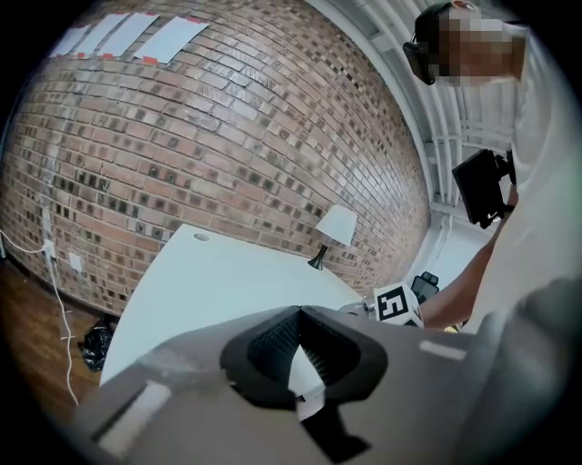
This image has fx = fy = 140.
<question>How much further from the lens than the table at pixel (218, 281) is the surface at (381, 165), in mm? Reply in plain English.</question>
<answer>From the camera, the surface at (381, 165) is more distant than the table at pixel (218, 281) by 628 mm.</answer>
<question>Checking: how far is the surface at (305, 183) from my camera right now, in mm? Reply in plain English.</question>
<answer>From the viewpoint of this photo, the surface at (305, 183) is 683 mm away.</answer>
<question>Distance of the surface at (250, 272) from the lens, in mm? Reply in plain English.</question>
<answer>The range from the camera to the surface at (250, 272) is 407 mm.</answer>
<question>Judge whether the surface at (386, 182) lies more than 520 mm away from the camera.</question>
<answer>yes</answer>
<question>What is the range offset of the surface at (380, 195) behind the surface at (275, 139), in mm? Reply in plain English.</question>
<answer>The range offset of the surface at (380, 195) beyond the surface at (275, 139) is 504 mm.</answer>
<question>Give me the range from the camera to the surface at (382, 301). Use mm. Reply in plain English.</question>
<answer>The estimated depth of the surface at (382, 301) from the camera is 204 mm.</answer>
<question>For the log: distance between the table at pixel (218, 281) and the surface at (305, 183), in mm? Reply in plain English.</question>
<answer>A string stretched from the table at pixel (218, 281) to the surface at (305, 183) would measure 592 mm.</answer>
